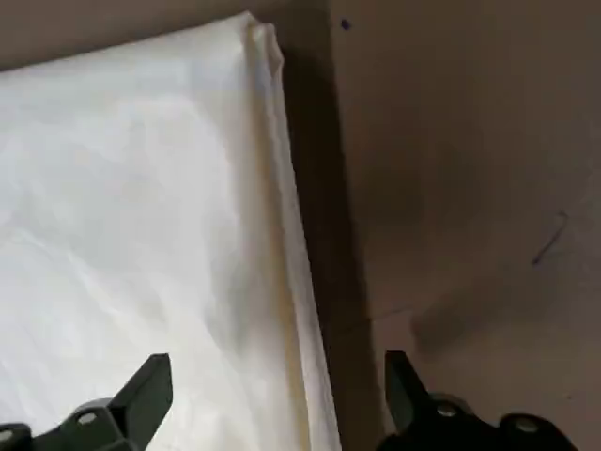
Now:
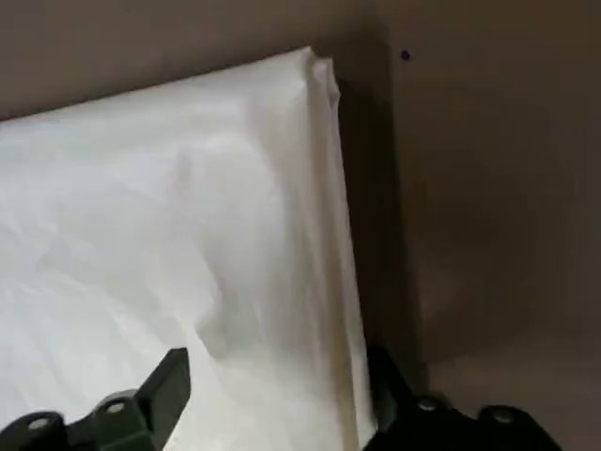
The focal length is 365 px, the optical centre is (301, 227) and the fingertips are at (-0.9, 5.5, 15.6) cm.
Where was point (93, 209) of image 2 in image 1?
[58, 171]
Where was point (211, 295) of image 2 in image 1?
[179, 263]
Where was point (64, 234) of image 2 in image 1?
[31, 196]
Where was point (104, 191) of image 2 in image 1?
[67, 153]
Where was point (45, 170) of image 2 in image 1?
[9, 132]
